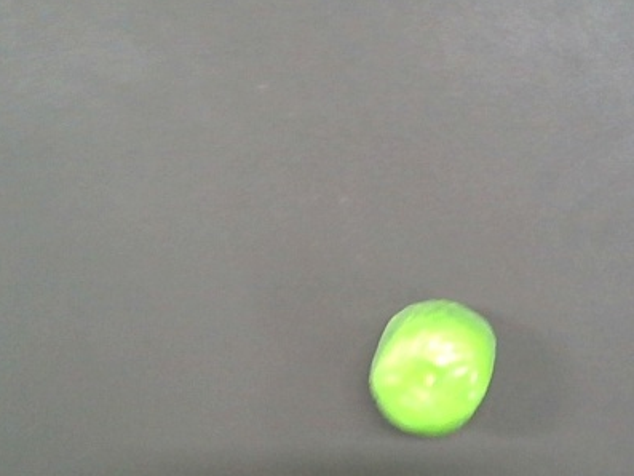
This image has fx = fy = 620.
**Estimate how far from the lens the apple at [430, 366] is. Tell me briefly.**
Approximately 0.311 m.

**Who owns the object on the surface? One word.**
Unknown

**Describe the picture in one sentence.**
A shiny, rounded bright green object, possibly an apple or other fruit, sits on a plain grey surface toward the lower right.

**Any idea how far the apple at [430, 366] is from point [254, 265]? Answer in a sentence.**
It's about 0.140 m.

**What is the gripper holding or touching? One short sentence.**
No gripper is visible, and nothing appears to be held.

